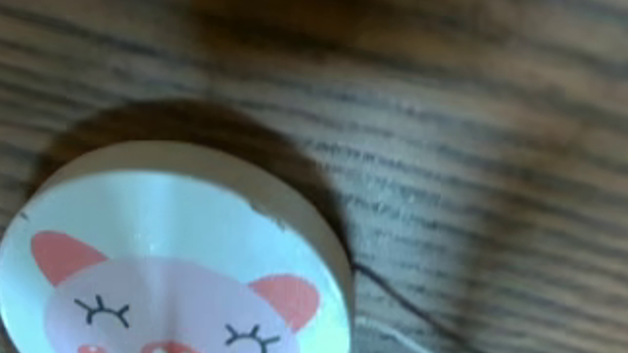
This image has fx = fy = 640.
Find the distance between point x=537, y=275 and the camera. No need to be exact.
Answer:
It's roughly 9 cm from the lens.
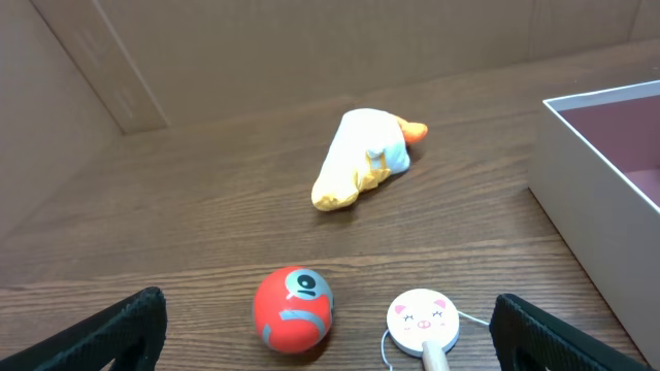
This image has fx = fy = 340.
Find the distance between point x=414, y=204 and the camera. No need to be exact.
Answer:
It's roughly 34 cm from the lens.
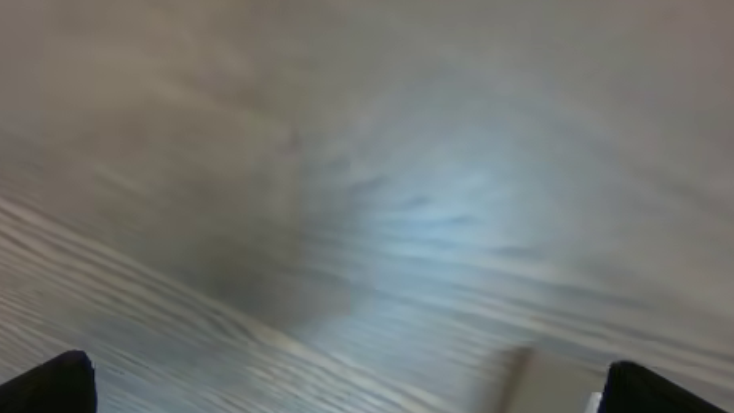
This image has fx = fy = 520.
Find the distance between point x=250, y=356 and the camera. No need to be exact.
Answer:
It's roughly 34 cm from the lens.
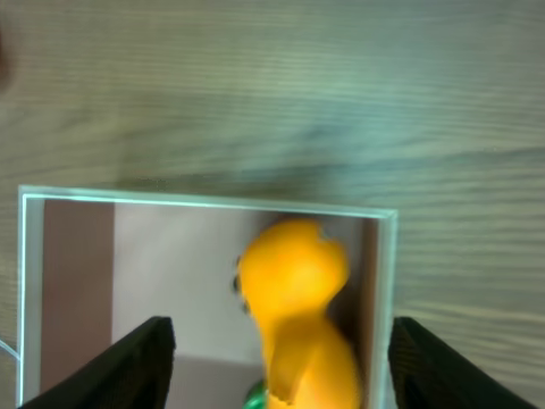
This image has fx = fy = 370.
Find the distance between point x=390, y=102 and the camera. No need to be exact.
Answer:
It's roughly 26 cm from the lens.
